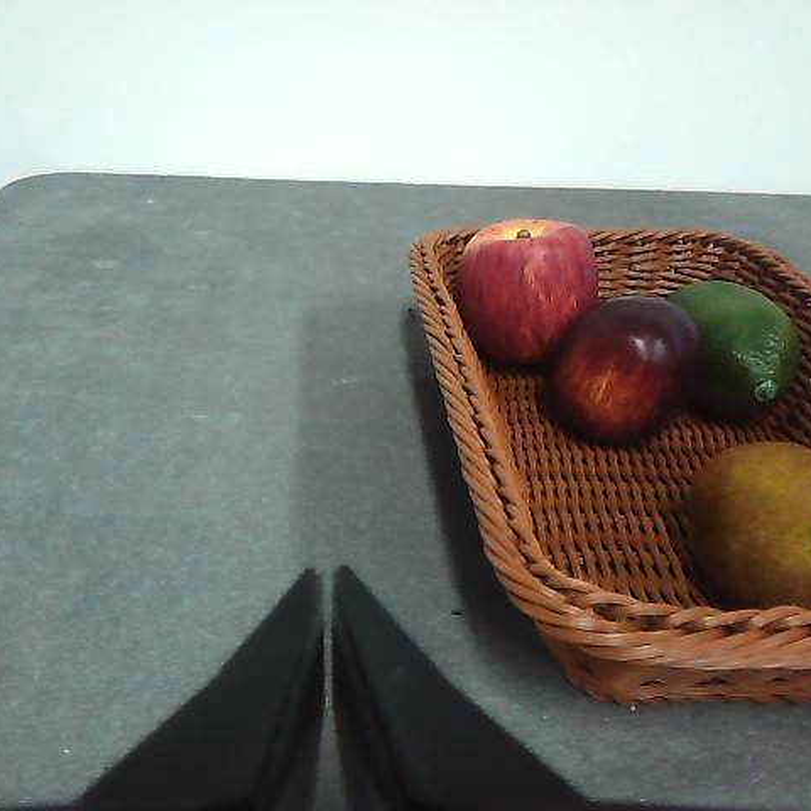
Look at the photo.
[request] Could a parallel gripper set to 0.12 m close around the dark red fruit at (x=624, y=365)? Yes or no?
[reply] yes
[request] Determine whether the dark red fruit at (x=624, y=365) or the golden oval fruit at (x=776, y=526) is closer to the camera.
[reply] the golden oval fruit
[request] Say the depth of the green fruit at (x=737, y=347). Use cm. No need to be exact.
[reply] 33 cm
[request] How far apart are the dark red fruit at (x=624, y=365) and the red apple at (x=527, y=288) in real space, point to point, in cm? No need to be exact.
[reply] 7 cm
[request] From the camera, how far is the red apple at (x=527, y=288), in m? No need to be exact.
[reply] 0.36 m
